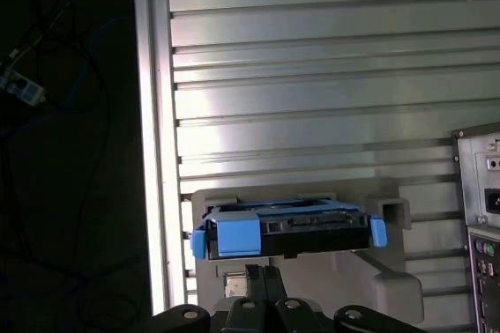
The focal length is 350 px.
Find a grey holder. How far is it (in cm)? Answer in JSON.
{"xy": [394, 280], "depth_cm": 22.6}
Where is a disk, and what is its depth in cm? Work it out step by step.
Pixel: (288, 237)
Endpoints: (192, 234), (383, 223)
Apparent span = √((383 - 192)² + (234 - 223)²) = 191 px
True span ≈ 11.2 cm
Distance from the camera = focal length × true span / apparent span = 350 × 11.2 / 191 = 20.5 cm
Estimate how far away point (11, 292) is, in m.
1.159
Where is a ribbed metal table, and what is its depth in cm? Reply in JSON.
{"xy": [311, 65], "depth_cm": 38.0}
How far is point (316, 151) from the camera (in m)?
0.374
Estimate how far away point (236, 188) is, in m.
0.368
